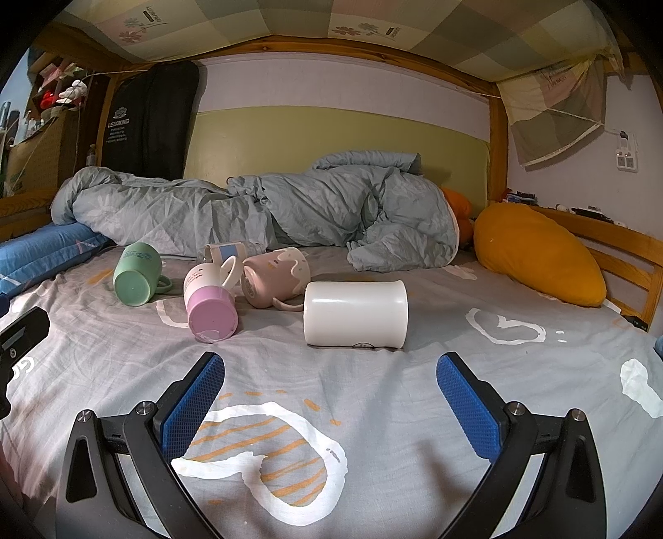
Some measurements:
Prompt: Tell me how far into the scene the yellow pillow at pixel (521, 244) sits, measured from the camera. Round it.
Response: The distance between the lens and the yellow pillow at pixel (521, 244) is 56 centimeters.

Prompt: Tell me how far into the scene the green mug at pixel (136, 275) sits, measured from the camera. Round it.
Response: The distance between the lens and the green mug at pixel (136, 275) is 32 centimeters.

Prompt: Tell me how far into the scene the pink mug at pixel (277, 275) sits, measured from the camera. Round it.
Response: The distance between the lens and the pink mug at pixel (277, 275) is 37 centimeters.

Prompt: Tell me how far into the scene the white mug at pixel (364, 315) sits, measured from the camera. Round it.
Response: The distance between the lens and the white mug at pixel (364, 315) is 26 centimeters.

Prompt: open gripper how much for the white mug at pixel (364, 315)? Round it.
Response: Side to side, the width of the white mug at pixel (364, 315) is about 7 centimeters.

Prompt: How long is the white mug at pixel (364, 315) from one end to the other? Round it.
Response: In real life, the white mug at pixel (364, 315) is about 11 centimeters long.

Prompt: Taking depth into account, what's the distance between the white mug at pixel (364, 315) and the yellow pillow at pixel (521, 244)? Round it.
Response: The actual distance between the white mug at pixel (364, 315) and the yellow pillow at pixel (521, 244) is close to 59 centimeters.

